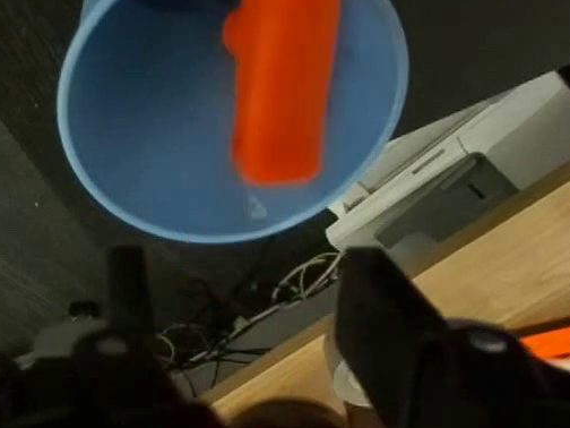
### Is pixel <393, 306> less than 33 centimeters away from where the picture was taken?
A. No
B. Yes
B

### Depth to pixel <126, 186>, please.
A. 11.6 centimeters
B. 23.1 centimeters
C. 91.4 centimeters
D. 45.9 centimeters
B

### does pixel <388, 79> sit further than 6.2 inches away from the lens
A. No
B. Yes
B

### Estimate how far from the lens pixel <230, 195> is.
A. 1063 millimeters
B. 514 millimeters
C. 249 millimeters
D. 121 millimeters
C

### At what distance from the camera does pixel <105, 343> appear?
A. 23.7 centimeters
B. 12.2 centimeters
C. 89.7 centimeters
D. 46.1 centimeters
B

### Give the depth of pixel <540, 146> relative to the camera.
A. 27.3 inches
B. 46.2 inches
B

